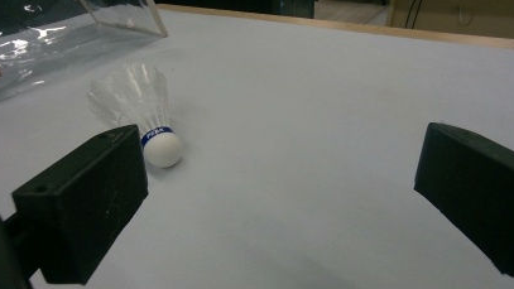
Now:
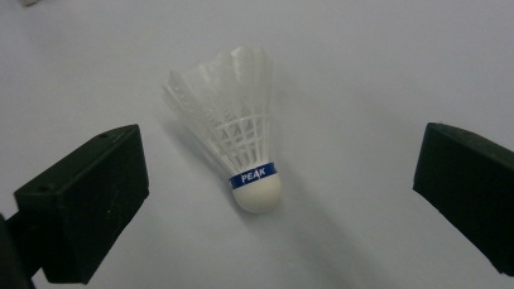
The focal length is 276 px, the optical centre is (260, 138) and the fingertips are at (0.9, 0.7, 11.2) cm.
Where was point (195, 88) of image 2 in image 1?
[108, 86]
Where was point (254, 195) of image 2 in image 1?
[157, 148]
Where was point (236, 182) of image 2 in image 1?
[144, 140]
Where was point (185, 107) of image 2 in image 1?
[102, 102]
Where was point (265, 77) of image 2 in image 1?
[159, 81]
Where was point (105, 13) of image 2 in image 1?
[51, 99]
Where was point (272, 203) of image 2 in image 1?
[173, 154]
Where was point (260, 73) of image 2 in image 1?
[154, 77]
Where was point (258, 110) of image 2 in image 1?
[155, 97]
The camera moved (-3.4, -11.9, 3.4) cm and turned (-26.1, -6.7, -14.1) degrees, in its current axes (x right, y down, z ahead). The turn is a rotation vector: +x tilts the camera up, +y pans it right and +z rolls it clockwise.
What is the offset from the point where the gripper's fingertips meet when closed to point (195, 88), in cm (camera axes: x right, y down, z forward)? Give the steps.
Same point in image 1: (108, 86)
Lens distortion: small
Corrected for the turn = (108, 86) rotated by (26.1, 6.7, 14.1) degrees = (153, -101)
Parallax in y = -101 − 88 = -189 px
Pixels from centre = -101 − 138 = -239 px
Depth = (focal length × move down − pixels from centre × move ahead) / parallax = (276 × (-11.9) − (-239) × 3.4) / (-189) = (-3284.4 − (-812.6)) / (-189) = -2471.8 / (-189) = 13.1 cm
Right of the camera = (x − centre x) × depth / focal length = (195 − 260) × 13.1 / 276 = -3.1 cm
Down from the camera = (y − centre y) × depth / focal length = (88 − 138) × 13.1 / 276 = -2.4 cm
From the fingertips = (right, down, depth) − fingertips = (-3.1, -2.4, 13.1) − (0.9, 0.7, 11.2) = (-4.0, -3.1, 1.9) cm
Between the fingers? no
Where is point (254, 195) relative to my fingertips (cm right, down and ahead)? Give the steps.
Same point in image 1: (157, 148)
Lens distortion: small
Corrected for the turn = (157, 148) rotated by (26.1, 6.7, 14.1) degrees = (200, -6)
Parallax in y = -6 − 195 = -201 px
Pixels from centre = -6 − 138 = -144 px
Depth = (focal length × move down − pixels from centre × move ahead) / parallax = (276 × (-11.9) − (-144) × 3.4) / (-201) = (-3284.4 − (-489.6)) / (-201) = -2794.8 / (-201) = 13.9 cm
Right of the camera = (x − centre x) × depth / focal length = (254 − 260) × 13.9 / 276 = -0.3 cm
Down from the camera = (y − centre y) × depth / focal length = (195 − 138) × 13.9 / 276 = 2.9 cm
From the fingertips = (right, down, depth) − fingertips = (-0.3, 2.9, 13.9) − (0.9, 0.7, 11.2) = (-1.2, 2.2, 2.7) cm
Between the fingers? no
